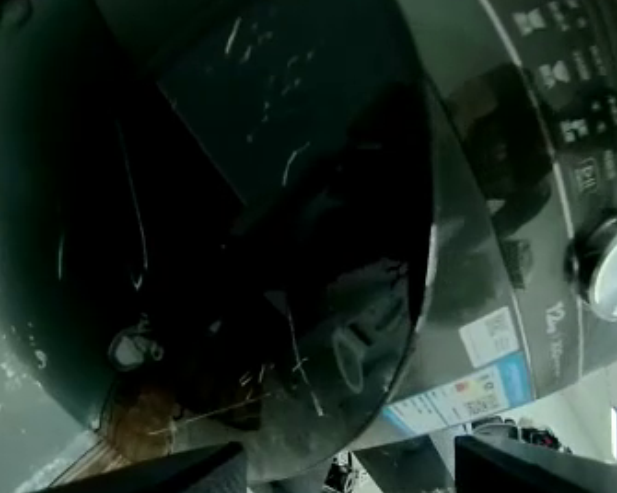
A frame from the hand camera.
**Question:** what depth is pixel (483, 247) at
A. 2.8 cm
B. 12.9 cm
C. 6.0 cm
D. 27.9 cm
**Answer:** B

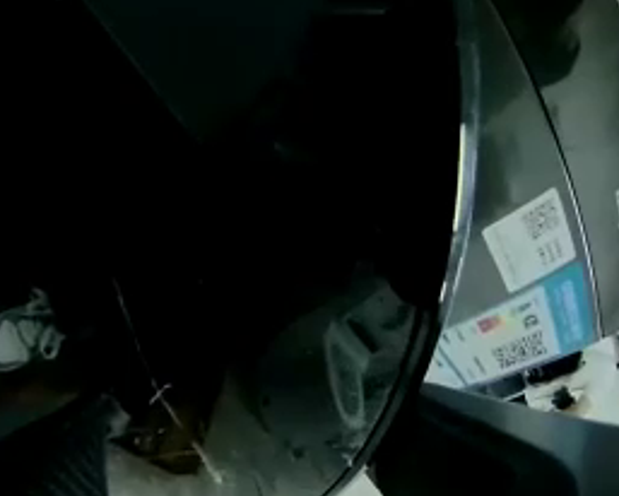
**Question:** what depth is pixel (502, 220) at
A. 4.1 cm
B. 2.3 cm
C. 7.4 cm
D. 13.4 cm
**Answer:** D

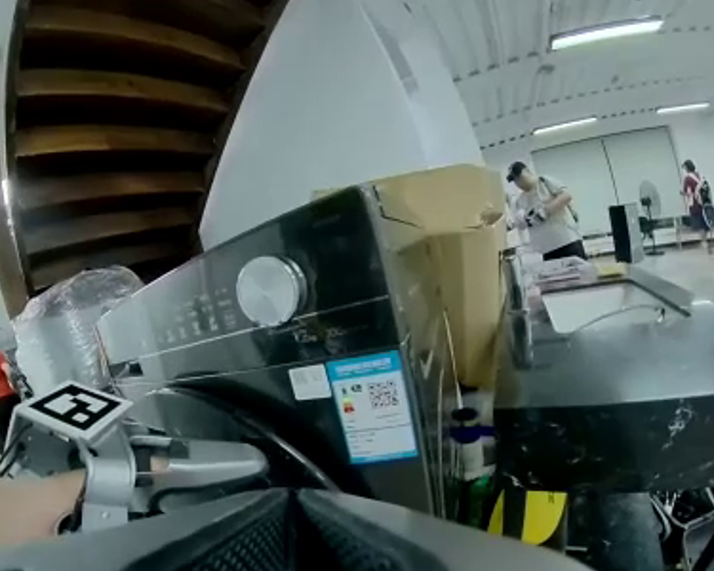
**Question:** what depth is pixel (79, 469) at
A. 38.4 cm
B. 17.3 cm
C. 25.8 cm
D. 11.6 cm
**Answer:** D

